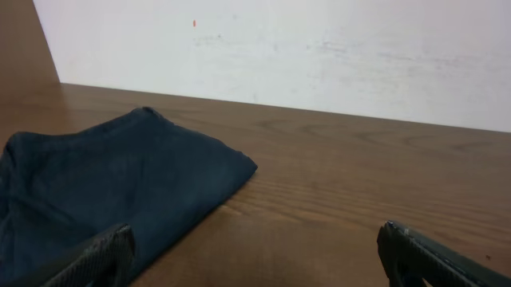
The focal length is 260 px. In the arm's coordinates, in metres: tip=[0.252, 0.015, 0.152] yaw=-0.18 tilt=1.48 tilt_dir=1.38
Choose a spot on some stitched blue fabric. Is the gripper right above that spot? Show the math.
Stitched blue fabric: pixel (139, 172)
Going straight down, the gripper lands: below the picture
Gap right in the picture ≈ -0.128 m
Gap up in the picture ≈ 0.180 m
Picture right, in the arm's axes = (cos(yaw), sin(yaw)) = (cos(-0.18), sin(-0.18)) = (0.984, -0.179)
Picture up, in the arm's axes = (-sin(yaw), cos(yaw)) = (0.179, 0.984)
Move = gap right · picture right + gap up · picture up = -0.128 · (0.984, -0.179) + 0.180 · (0.179, 0.984) = (-0.094, 0.200) m
Target = tip + move = (0.252, 0.015) + (-0.094, 0.200) = (0.158, 0.215) m
Length of the move = √((-0.094)² + 0.200²) = 0.221 m
Lined up (within 0.02 m)? 0.221 ≥ 0.02, so no
